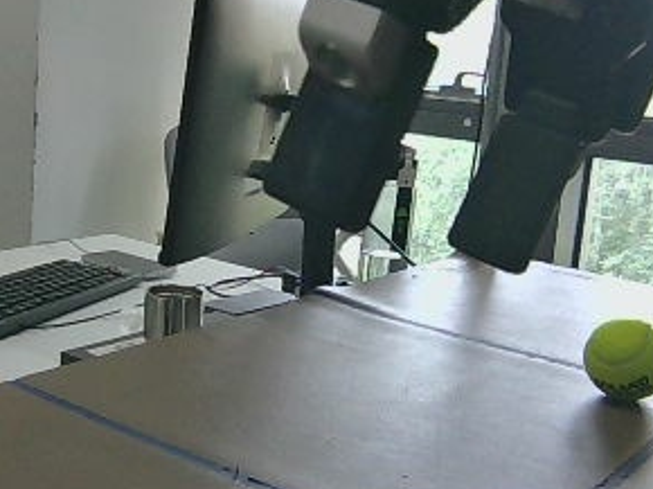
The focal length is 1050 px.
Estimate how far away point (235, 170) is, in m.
1.17
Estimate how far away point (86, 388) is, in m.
0.79
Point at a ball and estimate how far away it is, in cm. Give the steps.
Pixel: (627, 354)
Endpoints: (628, 321), (628, 399)
Size in pixels = 399 - 321 = 78 px
Real size ≈ 6.2 cm
Depth = focal length * real size / size in pixels = 1050 * 6.2 / 78 = 83.5 cm
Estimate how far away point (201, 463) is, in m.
0.67
